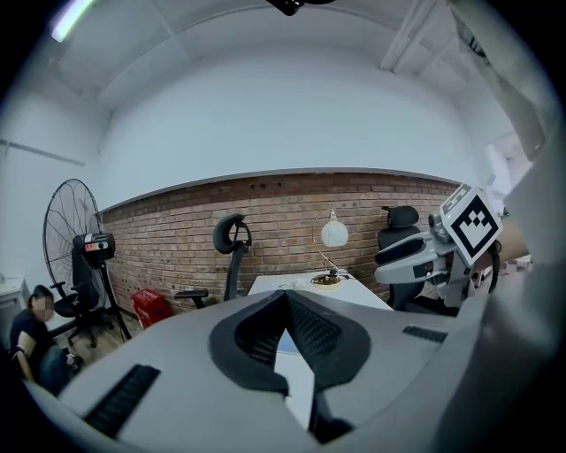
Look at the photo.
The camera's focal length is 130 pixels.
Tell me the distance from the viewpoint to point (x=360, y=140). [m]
Approx. 0.751 m
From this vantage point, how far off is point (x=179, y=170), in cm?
Approx. 77.3 cm
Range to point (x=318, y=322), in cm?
Approx. 6.2 cm
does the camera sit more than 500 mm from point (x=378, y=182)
Yep
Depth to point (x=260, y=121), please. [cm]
Approx. 75.5 cm
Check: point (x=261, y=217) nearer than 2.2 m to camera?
Yep
